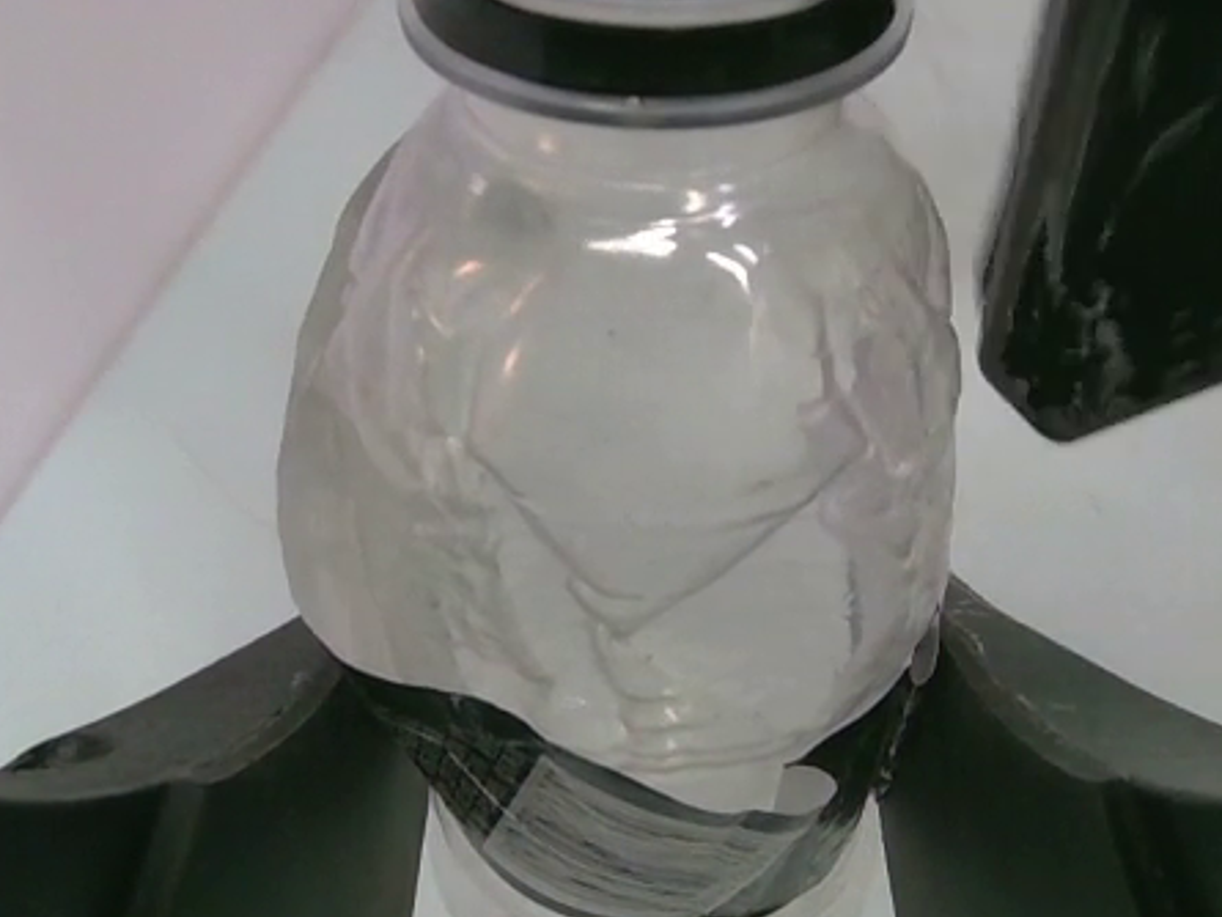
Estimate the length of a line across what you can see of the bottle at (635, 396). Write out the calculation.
Real size ≈ 5.5 cm
Edges: (292, 396), (954, 396)
Size in the image = 954 − 292 = 662 px
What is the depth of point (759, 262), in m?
0.07
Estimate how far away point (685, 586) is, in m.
0.08
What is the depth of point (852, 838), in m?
0.12
